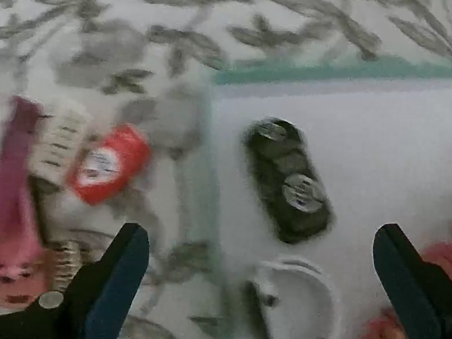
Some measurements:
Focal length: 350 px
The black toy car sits 7 in from the camera.
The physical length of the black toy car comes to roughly 3 in.
